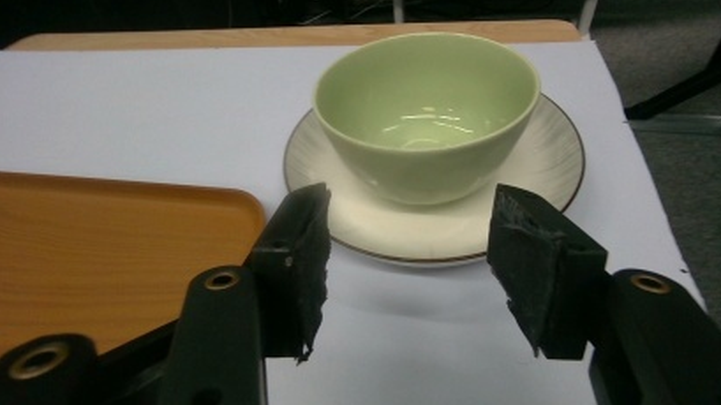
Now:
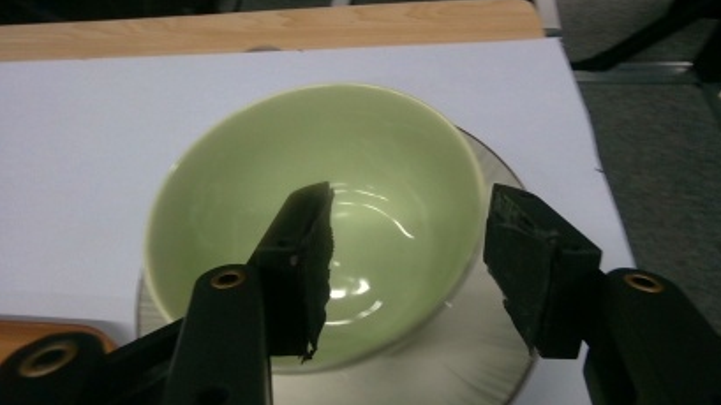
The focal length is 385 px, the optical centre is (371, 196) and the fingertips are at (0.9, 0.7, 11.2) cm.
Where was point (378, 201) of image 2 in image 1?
[454, 123]
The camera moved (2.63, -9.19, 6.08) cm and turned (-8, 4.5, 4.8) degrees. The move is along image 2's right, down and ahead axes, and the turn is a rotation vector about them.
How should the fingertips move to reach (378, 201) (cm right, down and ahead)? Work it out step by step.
In image 1: (454, 123)
Lens distortion: small
With the camera's turn undone = (454, 123) rotated by (8, -4.5, -4.8) degrees = (417, 61)
Parallax in y = 61 − 201 = -140 px
Pixels from centre = 61 − 196 = -135 px
Depth = (focal length × move down − pixels from centre × move ahead) ÷ parallax = (385 × (-9.19) − (-135) × 6.08) ÷ (-140) = (-3538.15 − (-820.8)) ÷ (-140) = -2717.35 ÷ (-140) = 19.4 cm
Right of the camera = (x − centre x) × depth ÷ focal length = (378 − 371) × 19.4 ÷ 385 = 0.4 cm
Down from the camera = (y − centre y) × depth ÷ focal length = (201 − 196) × 19.4 ÷ 385 = 0.3 cm
From the fingertips = (right, down, depth) − fingertips = (0.4, 0.3, 19.4) − (0.9, 0.7, 11.2) = (-0.5, -0.4, 8.2) cm
Between the fingers? no
